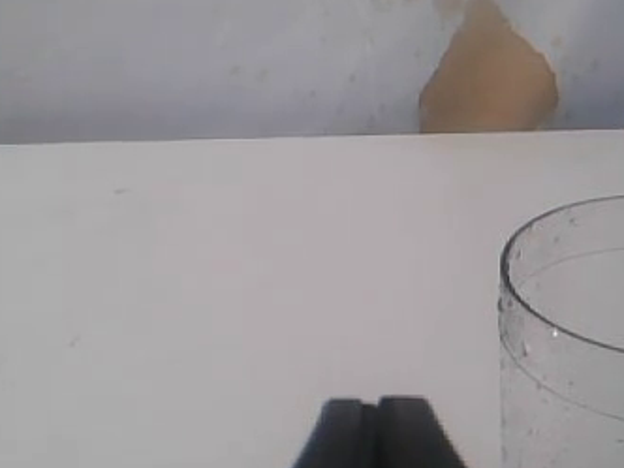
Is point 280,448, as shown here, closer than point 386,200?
Yes

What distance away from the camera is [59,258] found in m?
0.575

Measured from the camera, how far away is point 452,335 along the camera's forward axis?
47.2 centimetres

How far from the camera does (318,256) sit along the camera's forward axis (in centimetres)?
55.3

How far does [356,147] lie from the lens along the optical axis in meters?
0.696

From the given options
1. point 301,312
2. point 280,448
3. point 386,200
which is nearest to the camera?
point 280,448

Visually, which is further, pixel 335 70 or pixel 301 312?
pixel 335 70

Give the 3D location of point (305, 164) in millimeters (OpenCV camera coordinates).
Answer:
(-5, -51, 674)

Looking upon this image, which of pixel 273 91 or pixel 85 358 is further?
pixel 273 91

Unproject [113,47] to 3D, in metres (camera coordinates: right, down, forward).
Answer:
(-0.151, -0.142, 0.711)

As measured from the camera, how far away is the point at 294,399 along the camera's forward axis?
0.437 meters

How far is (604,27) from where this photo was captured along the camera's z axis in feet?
2.220

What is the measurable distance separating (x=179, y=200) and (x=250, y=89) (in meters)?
0.132

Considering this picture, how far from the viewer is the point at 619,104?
707 mm

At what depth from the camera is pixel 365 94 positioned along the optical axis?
718 mm

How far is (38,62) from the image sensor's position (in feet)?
2.369

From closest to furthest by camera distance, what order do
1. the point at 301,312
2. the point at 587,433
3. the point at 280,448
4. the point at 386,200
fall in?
the point at 587,433
the point at 280,448
the point at 301,312
the point at 386,200

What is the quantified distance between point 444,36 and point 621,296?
17.03 inches

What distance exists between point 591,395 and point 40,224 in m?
0.456

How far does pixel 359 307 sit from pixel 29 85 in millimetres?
372

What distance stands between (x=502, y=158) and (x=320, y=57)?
0.527 feet

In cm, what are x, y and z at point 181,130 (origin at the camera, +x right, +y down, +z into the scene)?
(-10.5, -8.3, 74.6)

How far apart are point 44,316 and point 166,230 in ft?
0.352
